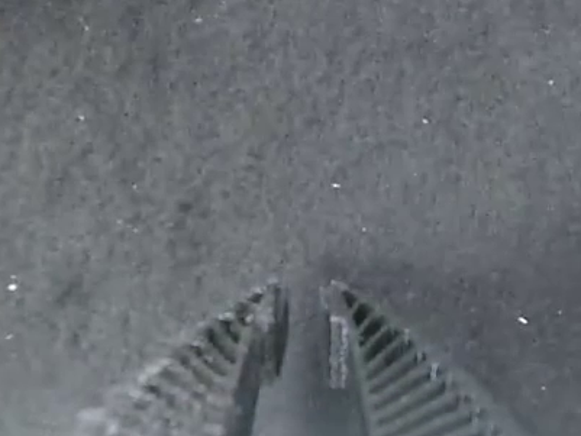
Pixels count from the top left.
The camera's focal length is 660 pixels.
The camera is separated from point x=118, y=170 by 0.14 metres.
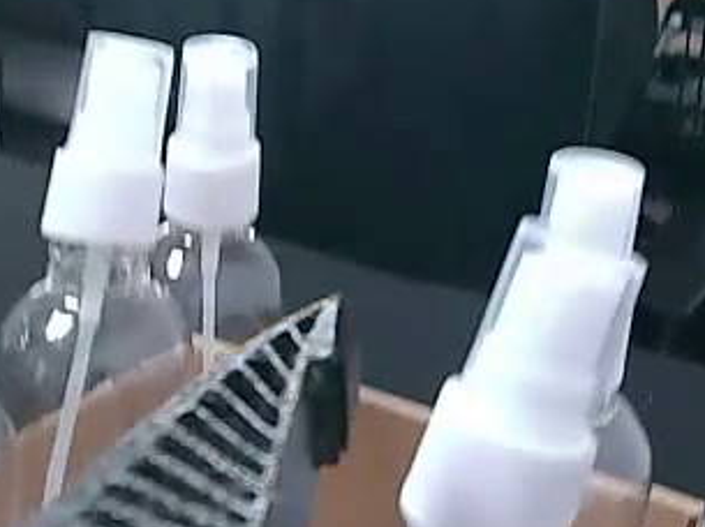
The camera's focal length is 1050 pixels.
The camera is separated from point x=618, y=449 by 0.19 metres.
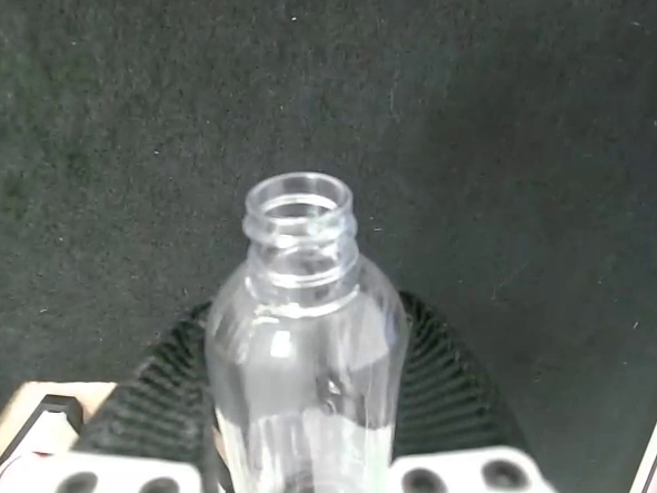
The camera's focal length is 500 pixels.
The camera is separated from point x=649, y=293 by 0.22 metres.
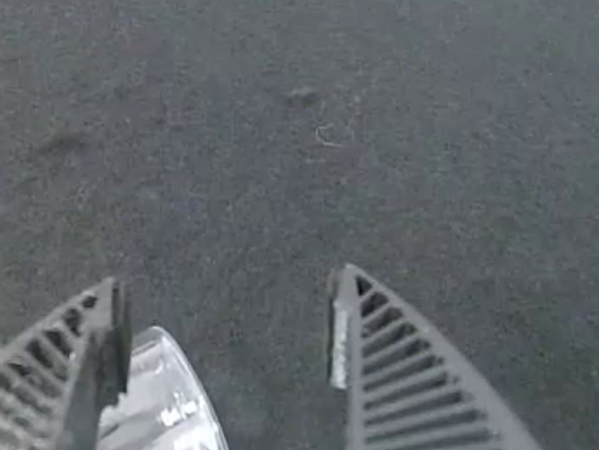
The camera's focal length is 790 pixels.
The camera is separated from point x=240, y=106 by 0.31 metres.
